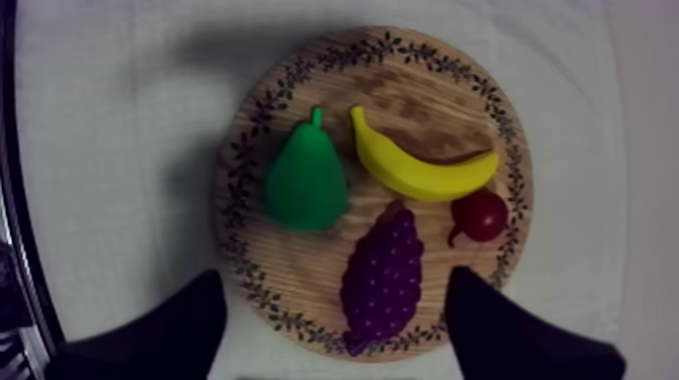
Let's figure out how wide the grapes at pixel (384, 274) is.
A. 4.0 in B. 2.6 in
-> B.
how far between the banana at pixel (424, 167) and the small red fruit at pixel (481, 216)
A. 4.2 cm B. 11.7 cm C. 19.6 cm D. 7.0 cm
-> D.
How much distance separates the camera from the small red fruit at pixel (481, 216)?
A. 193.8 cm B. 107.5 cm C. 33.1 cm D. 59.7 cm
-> C.
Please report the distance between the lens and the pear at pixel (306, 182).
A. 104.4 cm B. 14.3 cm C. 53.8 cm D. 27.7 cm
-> D.
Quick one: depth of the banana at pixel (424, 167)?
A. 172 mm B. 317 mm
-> B.
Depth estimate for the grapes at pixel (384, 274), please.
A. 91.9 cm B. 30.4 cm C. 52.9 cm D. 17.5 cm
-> B.
